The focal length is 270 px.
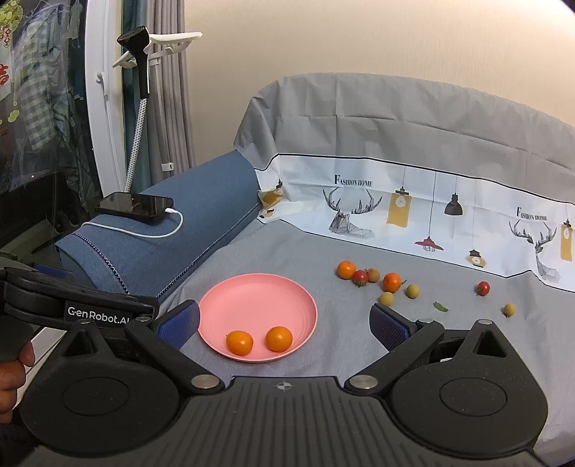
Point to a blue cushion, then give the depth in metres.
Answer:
[197,206], 0.549 metres

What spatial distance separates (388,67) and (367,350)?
866 mm

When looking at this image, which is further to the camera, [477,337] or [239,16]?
[239,16]

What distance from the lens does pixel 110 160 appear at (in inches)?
39.78

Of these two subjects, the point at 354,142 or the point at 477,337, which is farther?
the point at 354,142

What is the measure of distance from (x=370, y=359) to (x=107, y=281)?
41.4 cm

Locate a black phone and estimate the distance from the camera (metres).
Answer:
[135, 206], 0.449 metres

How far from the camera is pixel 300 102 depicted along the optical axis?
766 mm

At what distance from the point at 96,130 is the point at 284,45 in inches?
34.34

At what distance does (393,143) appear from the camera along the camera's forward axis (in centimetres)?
70.4

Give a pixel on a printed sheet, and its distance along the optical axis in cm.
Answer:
(413, 212), 72.5 cm

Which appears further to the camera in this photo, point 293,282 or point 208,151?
point 208,151

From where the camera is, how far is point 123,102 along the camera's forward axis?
0.83 meters

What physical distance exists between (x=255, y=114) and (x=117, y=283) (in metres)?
0.67

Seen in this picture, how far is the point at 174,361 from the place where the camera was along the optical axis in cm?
6.5

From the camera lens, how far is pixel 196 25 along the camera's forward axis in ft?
2.88

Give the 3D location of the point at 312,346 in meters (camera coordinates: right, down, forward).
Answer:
(0.042, 0.166, 0.399)

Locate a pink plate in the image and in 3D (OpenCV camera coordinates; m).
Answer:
(252, 305), at (-0.059, 0.116, 0.469)

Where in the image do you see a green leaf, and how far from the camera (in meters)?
[440, 306], 0.455 meters

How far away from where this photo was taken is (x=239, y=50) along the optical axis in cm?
89.0

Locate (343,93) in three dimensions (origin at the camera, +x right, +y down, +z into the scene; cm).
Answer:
(17.5, -44.7, 71.7)

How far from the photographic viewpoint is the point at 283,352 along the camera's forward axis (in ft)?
1.24
